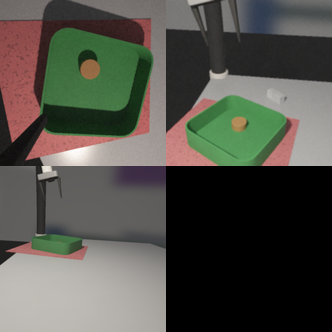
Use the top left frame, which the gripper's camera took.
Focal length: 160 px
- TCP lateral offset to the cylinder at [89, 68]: left by 0.023 m
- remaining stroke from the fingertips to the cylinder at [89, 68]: 0.257 m
